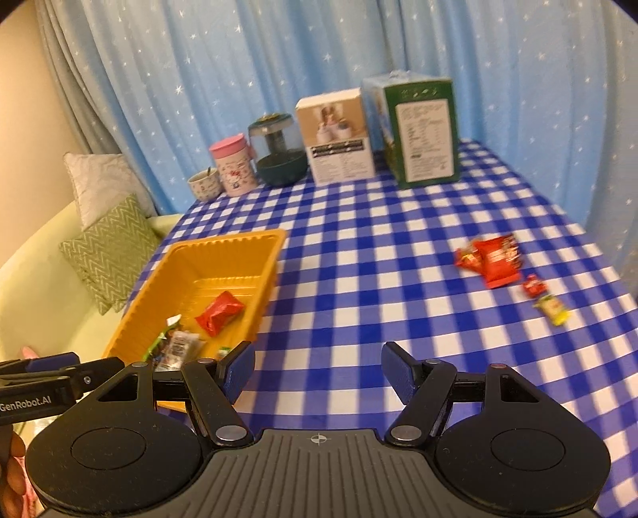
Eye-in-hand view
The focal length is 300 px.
Question: Which edge of the photo, right or left, is the small red candy @ x=534, y=286 farther from?
A: right
B: left
Answer: B

Question: When passing the small red candy @ x=534, y=286 over to the red snack packet @ x=224, y=308, does the object travel leftward in the photo?
A: no
B: yes
Answer: B

Question: Looking at this photo directly, which side of the picture is the orange basket @ x=193, y=272 on, left or right?
A: right
B: left
Answer: B

